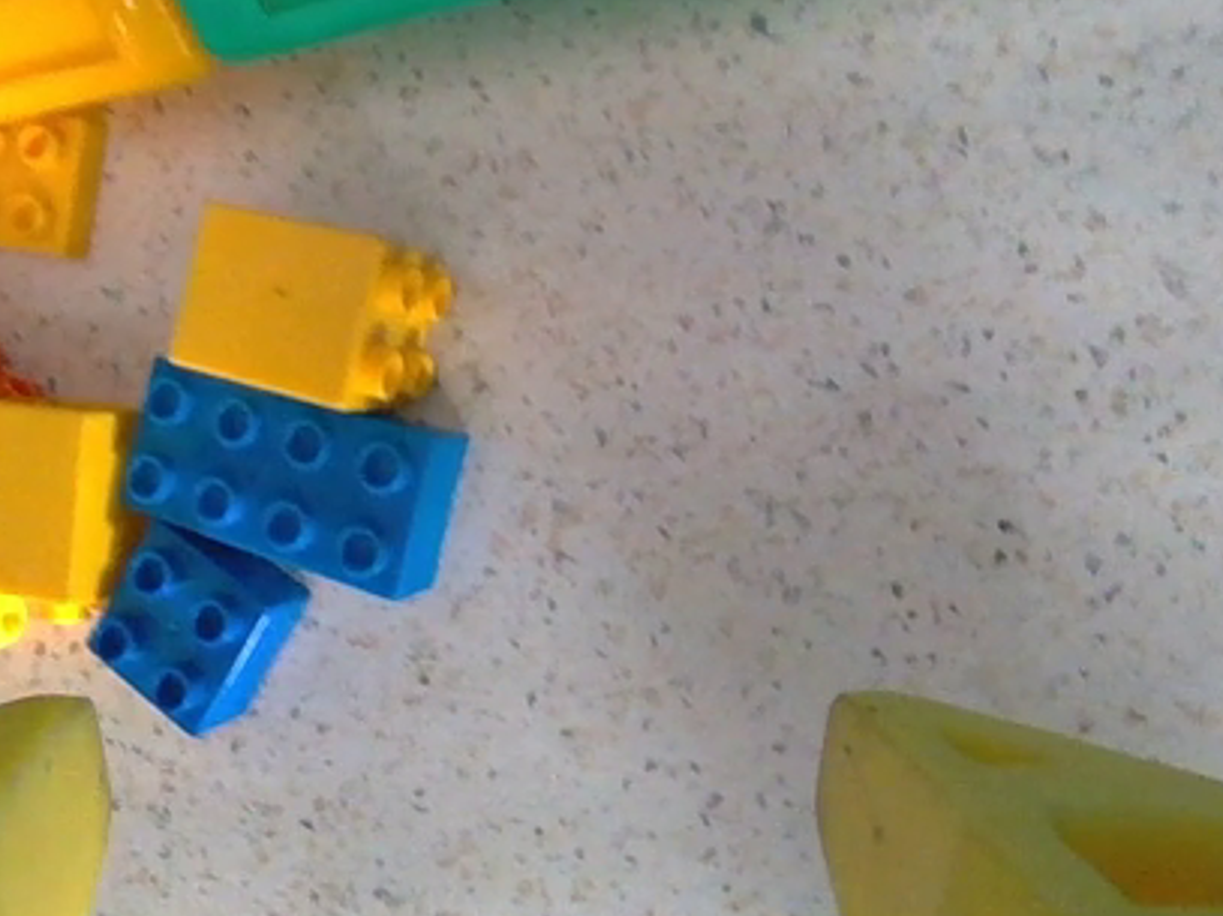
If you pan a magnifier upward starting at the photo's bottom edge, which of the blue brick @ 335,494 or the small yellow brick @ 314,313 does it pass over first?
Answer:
the blue brick
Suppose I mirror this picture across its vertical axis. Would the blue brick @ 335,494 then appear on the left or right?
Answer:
right
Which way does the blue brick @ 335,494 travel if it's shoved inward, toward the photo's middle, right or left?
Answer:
right
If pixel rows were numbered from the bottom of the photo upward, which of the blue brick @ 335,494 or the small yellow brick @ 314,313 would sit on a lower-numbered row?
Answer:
the blue brick
